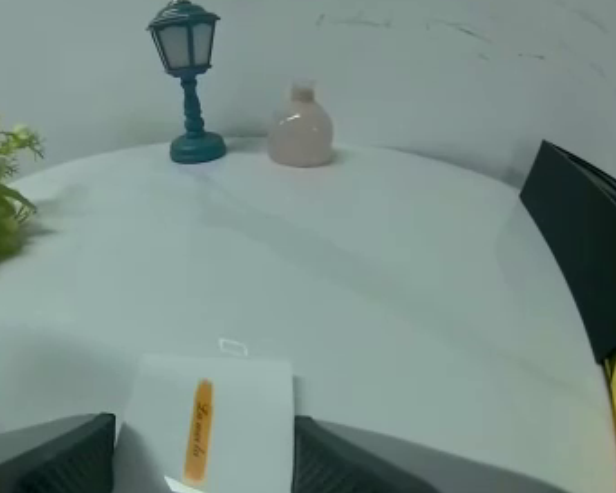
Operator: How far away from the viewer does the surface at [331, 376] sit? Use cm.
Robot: 13.2 cm.
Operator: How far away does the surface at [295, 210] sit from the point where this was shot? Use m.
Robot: 0.249 m.
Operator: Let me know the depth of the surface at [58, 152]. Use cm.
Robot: 38.7 cm.
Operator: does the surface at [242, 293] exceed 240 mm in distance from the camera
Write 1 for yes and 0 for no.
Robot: 0
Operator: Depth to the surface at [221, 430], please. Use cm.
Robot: 8.9 cm.
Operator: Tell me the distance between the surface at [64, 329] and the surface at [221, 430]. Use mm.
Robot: 124 mm.
